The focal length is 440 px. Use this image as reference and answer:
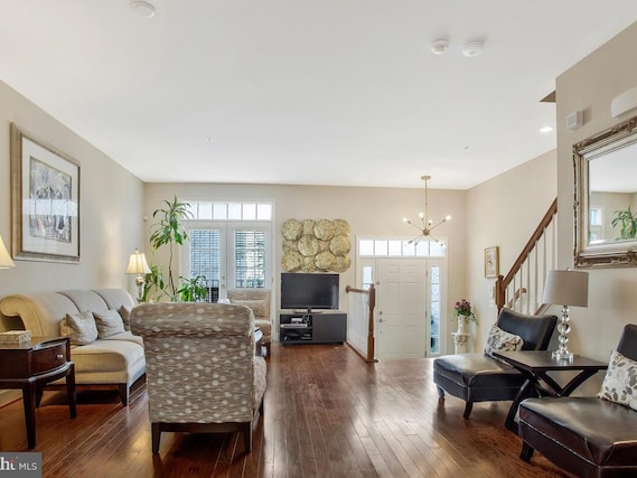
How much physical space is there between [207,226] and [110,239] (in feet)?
6.64

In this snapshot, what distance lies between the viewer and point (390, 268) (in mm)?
8238

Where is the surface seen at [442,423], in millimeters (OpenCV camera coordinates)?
(1035, 1539, 3633)

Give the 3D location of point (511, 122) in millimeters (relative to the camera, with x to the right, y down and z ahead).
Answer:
(2101, -1271, 4755)

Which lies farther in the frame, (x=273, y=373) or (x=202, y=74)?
(x=273, y=373)

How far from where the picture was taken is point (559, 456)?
2.44 m

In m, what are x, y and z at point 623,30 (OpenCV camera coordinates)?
(2.08, -1.42, 2.97)

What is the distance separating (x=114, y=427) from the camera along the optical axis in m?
3.51

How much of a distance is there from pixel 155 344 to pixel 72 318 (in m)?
1.75

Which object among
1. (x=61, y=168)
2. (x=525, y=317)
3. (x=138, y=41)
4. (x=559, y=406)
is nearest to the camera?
(x=559, y=406)

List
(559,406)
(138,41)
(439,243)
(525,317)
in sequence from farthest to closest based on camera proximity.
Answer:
(439,243) > (525,317) > (138,41) > (559,406)

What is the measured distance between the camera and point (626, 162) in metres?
3.01

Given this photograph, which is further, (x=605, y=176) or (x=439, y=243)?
(x=439, y=243)

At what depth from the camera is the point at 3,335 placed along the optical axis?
3122mm

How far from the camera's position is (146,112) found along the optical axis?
452 cm

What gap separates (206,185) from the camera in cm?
809

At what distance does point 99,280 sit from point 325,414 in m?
3.75

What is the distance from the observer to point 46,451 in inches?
118

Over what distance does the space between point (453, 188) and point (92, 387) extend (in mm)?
6842

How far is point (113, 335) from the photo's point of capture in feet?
15.7

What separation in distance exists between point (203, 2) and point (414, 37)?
1439 mm

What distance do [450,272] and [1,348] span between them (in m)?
7.17
